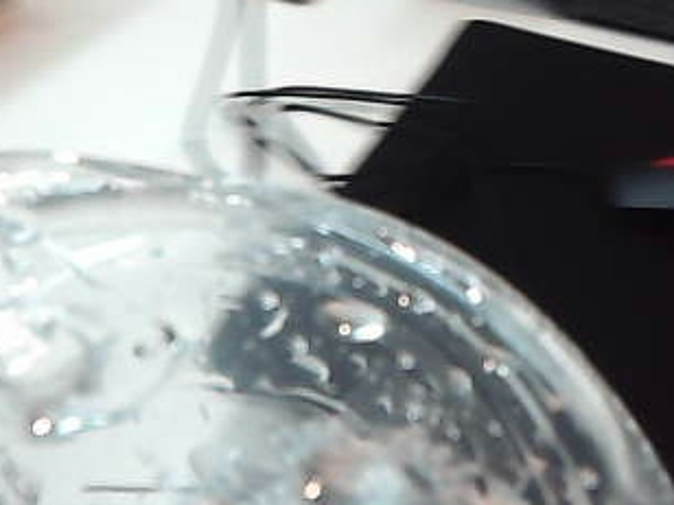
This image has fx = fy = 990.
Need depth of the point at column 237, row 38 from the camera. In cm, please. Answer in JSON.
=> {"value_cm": 54.4}
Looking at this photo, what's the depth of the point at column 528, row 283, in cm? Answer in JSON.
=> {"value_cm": 38.5}
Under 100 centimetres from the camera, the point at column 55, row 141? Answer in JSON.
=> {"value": true}
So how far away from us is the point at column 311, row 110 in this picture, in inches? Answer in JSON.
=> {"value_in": 19.1}
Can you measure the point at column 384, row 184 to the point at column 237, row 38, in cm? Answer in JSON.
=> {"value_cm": 16.5}
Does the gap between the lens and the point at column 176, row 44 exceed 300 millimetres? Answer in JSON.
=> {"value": true}
